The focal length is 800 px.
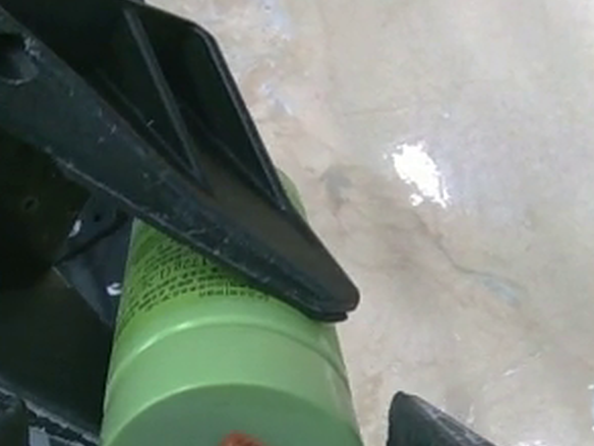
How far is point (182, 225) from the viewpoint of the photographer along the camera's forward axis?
14.9cm

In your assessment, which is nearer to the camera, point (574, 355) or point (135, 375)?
point (135, 375)

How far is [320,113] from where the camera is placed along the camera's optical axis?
16.14 inches

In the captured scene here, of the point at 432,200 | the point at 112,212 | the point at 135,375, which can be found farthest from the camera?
the point at 112,212

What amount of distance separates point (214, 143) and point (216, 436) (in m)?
0.074

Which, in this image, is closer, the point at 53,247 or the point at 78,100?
the point at 78,100

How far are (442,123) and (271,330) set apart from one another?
0.250 metres

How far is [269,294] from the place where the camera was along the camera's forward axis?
6.08 inches

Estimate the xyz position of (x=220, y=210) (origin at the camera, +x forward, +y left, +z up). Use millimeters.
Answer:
(151, 14, 2)

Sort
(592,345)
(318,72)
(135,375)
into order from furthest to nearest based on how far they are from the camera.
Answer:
(318,72), (592,345), (135,375)

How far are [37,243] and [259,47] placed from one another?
254 millimetres

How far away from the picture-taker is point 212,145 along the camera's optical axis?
181mm

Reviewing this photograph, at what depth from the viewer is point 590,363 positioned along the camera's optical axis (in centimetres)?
32.1

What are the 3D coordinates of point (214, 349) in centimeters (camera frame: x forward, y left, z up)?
(13.6, 1.4, -2.2)

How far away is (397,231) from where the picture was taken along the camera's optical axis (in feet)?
1.231

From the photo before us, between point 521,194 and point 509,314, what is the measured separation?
5.1cm

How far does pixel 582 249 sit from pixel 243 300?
0.221m

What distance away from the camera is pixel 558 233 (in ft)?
1.112

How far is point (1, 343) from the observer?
173 millimetres

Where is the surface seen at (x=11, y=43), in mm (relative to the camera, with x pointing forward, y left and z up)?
(138, 49, 31)

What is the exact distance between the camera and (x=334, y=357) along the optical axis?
0.154 m

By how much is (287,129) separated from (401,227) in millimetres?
85

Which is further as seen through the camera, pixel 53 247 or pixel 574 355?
pixel 574 355
